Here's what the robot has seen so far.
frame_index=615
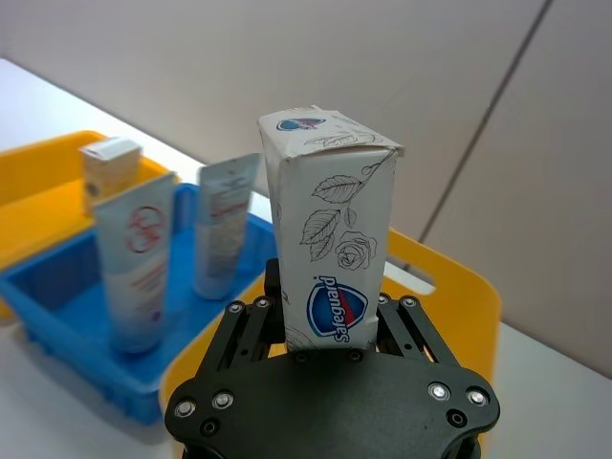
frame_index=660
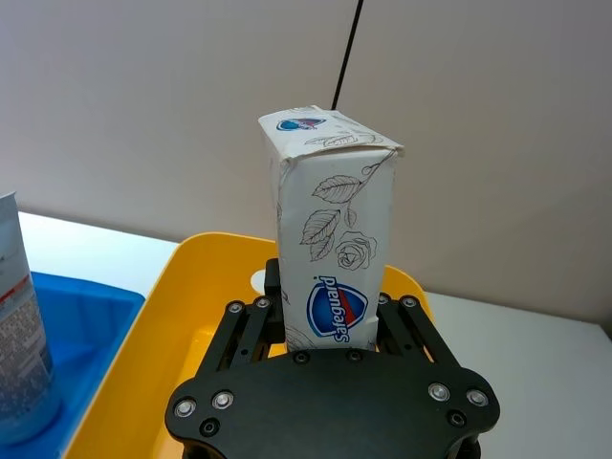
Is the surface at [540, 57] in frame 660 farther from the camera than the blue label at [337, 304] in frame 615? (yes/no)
Yes
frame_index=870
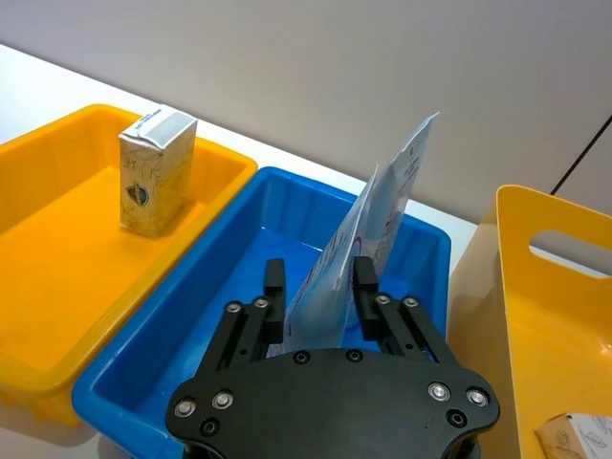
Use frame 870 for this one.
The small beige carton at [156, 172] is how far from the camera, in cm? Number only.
27.6
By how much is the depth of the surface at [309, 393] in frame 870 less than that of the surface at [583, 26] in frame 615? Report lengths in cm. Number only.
23.2
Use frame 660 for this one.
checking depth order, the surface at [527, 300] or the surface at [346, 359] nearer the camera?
surface at [346, 359]
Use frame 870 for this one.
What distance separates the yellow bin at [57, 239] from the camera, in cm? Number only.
30.8
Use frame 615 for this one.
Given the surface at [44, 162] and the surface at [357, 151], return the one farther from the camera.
surface at [44, 162]
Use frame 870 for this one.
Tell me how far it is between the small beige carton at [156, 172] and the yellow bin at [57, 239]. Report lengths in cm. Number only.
11.2
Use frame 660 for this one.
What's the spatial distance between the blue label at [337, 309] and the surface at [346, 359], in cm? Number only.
1.6
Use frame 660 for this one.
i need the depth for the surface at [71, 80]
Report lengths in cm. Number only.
35.1
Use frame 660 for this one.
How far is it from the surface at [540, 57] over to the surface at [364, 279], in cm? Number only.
30.6
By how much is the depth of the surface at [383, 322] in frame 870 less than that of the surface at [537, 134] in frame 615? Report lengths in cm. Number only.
24.7
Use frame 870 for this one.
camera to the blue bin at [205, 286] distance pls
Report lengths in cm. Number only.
27.3
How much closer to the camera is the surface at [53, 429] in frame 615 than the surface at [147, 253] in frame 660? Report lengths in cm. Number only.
12.5
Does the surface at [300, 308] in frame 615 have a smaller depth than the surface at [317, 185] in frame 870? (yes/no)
Yes
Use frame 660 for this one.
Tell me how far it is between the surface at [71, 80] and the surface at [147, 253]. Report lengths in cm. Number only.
18.6
